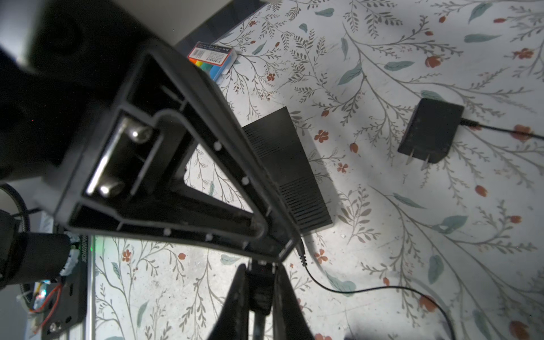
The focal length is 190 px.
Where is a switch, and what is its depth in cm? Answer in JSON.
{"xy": [289, 168], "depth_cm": 21.0}
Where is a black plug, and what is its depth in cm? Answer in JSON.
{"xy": [261, 291], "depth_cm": 7.7}
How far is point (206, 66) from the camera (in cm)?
33.6
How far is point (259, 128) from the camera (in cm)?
24.1
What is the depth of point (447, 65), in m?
0.217
